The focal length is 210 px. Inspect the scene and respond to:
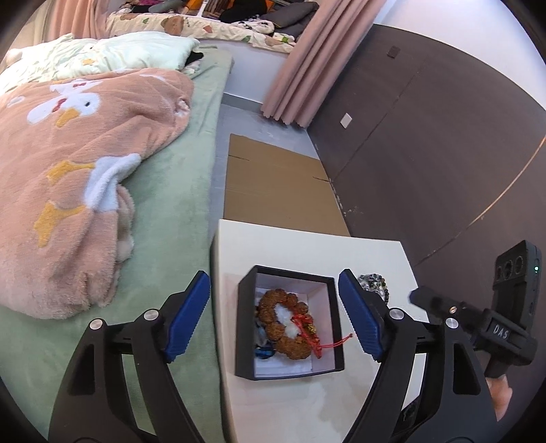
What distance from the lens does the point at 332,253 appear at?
13.92 inches

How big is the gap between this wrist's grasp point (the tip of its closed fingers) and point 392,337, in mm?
83

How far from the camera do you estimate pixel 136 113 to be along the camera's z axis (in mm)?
289

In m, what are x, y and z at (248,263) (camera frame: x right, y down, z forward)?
(-0.033, 0.060, 0.276)

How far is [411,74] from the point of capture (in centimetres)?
75.6

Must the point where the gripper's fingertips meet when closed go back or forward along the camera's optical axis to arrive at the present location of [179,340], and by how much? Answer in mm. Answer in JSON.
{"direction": "back", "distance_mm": 62}

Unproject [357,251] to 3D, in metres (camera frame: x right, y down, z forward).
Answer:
(0.165, 0.065, 0.384)

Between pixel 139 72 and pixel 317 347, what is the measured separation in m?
0.684

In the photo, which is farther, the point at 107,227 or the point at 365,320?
the point at 107,227

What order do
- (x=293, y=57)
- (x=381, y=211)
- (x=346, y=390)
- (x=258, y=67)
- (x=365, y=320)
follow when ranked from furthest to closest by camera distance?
(x=258, y=67), (x=293, y=57), (x=381, y=211), (x=346, y=390), (x=365, y=320)

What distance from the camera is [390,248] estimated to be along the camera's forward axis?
0.440 m

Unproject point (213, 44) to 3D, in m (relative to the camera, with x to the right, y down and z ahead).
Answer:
(-0.431, -1.254, 1.072)

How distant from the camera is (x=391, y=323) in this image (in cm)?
6.7

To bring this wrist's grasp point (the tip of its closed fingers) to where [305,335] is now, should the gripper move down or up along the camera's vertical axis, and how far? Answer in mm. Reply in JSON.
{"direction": "down", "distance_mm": 92}

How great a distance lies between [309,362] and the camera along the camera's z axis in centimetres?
22.0

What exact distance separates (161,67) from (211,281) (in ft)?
2.018

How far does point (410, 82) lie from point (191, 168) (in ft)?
3.858

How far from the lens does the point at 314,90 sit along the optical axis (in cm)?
140.3

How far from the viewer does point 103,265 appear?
0.529ft

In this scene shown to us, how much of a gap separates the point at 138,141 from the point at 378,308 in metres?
0.363

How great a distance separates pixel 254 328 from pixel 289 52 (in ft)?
5.520

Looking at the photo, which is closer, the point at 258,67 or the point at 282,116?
the point at 258,67

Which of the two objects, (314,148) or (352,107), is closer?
(352,107)

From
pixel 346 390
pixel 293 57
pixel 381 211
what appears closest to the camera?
pixel 346 390

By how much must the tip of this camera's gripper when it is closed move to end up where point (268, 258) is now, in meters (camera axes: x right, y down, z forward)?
(-0.006, 0.022, 0.164)

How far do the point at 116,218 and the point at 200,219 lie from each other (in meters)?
0.126

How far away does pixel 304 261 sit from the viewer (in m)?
0.318
